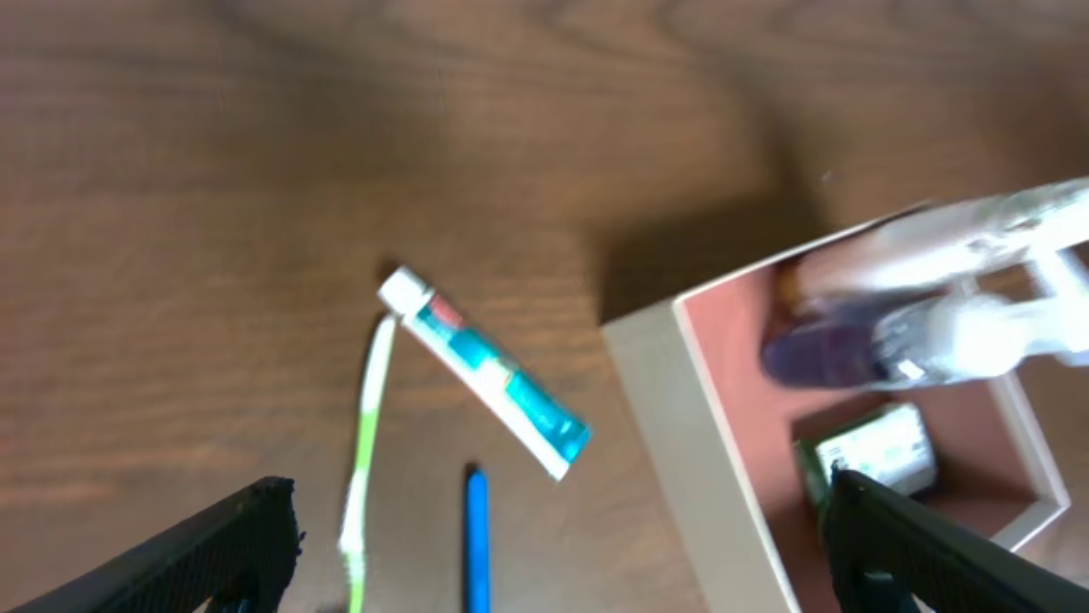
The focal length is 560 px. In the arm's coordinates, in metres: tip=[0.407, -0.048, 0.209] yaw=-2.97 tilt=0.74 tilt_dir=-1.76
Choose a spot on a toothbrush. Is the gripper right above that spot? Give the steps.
Toothbrush: pixel (349, 544)
Going straight down, the gripper lands at: (420, 453)
Gap right in the picture ≈ -0.033 m
Gap up in the picture ≈ -0.043 m
Picture right, in the arm's axes = (cos(yaw), sin(yaw)) = (cos(-2.97), sin(-2.97)) = (-0.985, -0.171)
Picture up, in the arm's axes = (-sin(yaw), cos(yaw)) = (0.171, -0.985)
Move = gap right × picture right + gap up × picture up = -0.033 × (-0.985, -0.171) + (-0.043) × (0.171, -0.985) = (0.025, 0.048) m
New position = tip + move = (0.407, -0.048) + (0.025, 0.048) = (0.432, 0.000) m
Distance to move = √(0.025² + 0.048²) = 0.054 m
Lined up (within 0.02 m)? 0.054 ≥ 0.02, so no
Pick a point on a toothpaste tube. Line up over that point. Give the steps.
Toothpaste tube: pixel (550, 431)
Going straight down, the gripper lands at: (420, 453)
Gap right in the picture ≈ 0.069 m
Gap up in the picture ≈ 0.013 m
Picture right, in the arm's axes = (cos(yaw), sin(yaw)) = (cos(-2.97), sin(-2.97)) = (-0.985, -0.171)
Picture up, in the arm's axes = (-sin(yaw), cos(yaw)) = (0.171, -0.985)
Move = gap right × picture right + gap up × picture up = 0.069 × (-0.985, -0.171) + 0.013 × (0.171, -0.985) = (-0.066, -0.025) m
New position = tip + move = (0.407, -0.048) + (-0.066, -0.025) = (0.341, -0.073) m
Distance to move = √((-0.066)² + (-0.025)²) = 0.071 m
Lined up before the move (within 0.02 m)? 0.071 ≥ 0.02, so no
